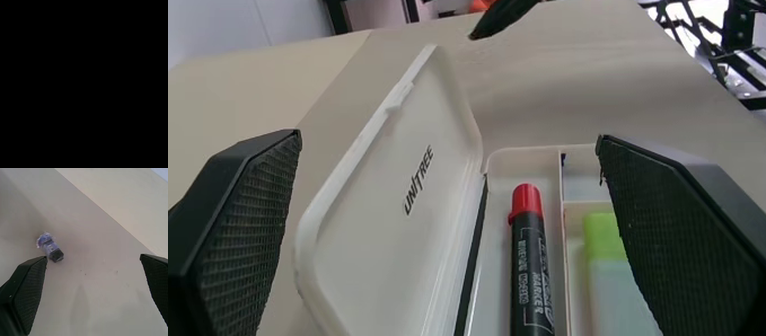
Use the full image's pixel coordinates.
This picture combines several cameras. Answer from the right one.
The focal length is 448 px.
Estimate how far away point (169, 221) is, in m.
0.063
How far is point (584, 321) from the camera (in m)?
0.191
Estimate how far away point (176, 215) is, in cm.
6.3
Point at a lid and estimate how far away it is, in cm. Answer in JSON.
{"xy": [398, 197], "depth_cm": 20.1}
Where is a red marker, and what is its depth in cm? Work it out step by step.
Position in the image: (526, 288)
Edge pixels: (512, 285), (550, 285)
Span in pixels = 550 − 512 = 38 px
Physical span ≈ 1.7 cm
Distance from the camera = focal length × physical span ÷ span in pixels = 448 × 1.7 ÷ 38 = 20.0 cm
